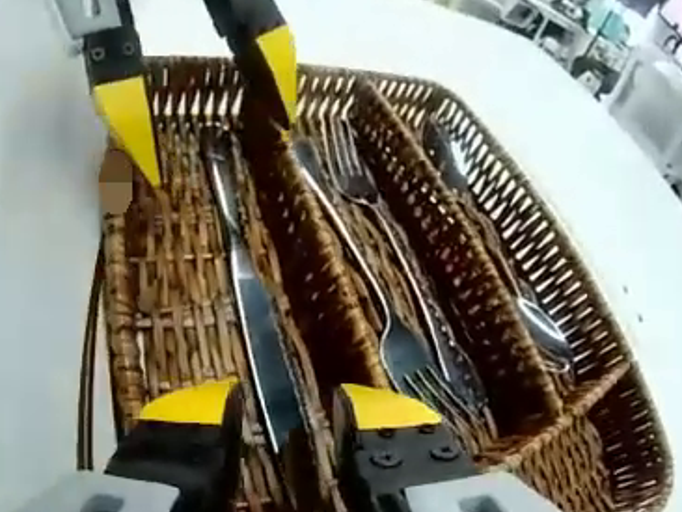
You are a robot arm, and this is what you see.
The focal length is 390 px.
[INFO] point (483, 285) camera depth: 19.1 cm
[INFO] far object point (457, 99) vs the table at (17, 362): point (457, 99)
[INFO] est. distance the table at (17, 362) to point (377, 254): 19.2 cm
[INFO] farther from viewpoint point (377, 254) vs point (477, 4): point (477, 4)
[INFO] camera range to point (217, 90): 22.5 cm
